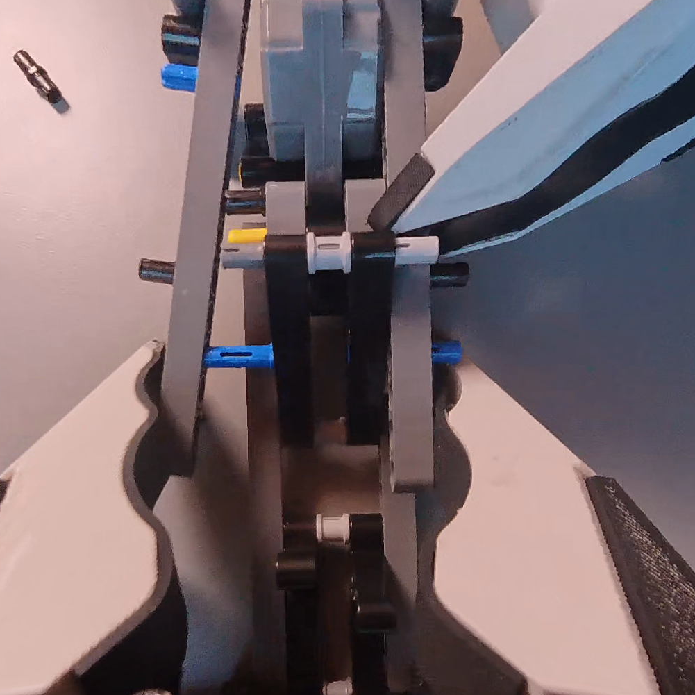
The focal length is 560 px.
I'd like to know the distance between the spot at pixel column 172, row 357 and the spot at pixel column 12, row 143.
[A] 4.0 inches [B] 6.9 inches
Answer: [A]
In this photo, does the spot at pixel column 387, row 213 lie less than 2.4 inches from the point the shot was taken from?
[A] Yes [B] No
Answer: [B]
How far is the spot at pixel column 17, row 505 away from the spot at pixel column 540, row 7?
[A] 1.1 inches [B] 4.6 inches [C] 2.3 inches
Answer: [B]
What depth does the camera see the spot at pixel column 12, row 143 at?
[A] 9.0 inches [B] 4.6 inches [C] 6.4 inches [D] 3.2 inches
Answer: [C]
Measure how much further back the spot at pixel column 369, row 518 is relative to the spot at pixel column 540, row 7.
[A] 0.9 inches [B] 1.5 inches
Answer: [A]
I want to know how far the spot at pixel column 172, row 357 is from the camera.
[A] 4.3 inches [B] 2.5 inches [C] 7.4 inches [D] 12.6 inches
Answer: [A]
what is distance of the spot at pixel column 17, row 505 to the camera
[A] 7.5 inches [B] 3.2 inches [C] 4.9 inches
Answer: [B]
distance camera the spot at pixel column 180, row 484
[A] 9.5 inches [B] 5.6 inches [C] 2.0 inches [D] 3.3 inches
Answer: [B]
